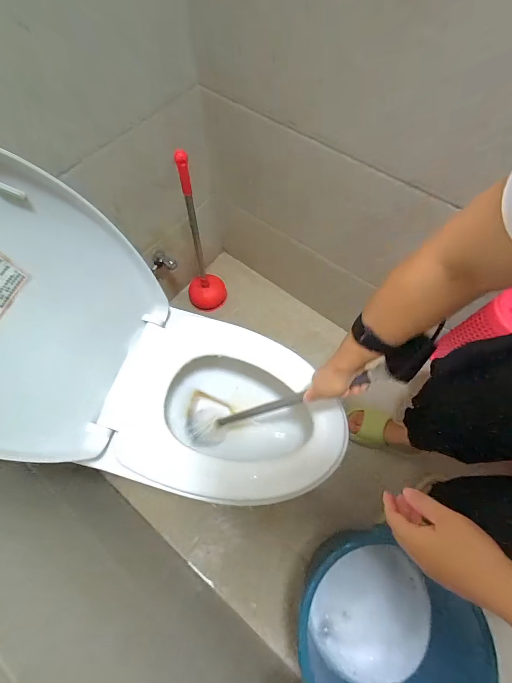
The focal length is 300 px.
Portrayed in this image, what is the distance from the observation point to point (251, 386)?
0.787 meters

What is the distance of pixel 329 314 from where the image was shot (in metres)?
1.065

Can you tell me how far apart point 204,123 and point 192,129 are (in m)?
0.042

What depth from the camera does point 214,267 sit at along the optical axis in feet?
3.764

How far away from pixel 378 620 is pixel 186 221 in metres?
1.162

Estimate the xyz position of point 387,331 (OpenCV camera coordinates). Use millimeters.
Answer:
(155, -12, 352)

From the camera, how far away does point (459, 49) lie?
0.385 meters

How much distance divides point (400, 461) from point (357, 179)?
763 millimetres

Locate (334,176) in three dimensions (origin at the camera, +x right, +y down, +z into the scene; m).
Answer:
(0.164, -0.348, 0.631)

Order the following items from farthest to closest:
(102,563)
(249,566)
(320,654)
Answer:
(249,566) > (320,654) > (102,563)

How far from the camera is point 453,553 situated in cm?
28.8

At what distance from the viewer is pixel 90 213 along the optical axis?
0.441m

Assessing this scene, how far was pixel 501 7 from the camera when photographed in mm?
339

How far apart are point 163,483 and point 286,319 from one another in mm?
692

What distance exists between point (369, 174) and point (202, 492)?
2.248 ft

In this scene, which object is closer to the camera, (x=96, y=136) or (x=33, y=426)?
(x=33, y=426)

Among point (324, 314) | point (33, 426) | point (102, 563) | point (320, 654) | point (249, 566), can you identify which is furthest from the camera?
point (324, 314)

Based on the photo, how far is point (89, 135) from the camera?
0.625 metres

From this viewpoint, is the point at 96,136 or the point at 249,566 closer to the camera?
the point at 96,136

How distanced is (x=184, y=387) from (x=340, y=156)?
2.022 feet

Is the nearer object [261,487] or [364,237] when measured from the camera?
[261,487]

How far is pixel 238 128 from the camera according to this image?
0.752 m

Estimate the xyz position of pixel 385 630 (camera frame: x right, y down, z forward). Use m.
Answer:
(0.307, 0.684, 0.708)
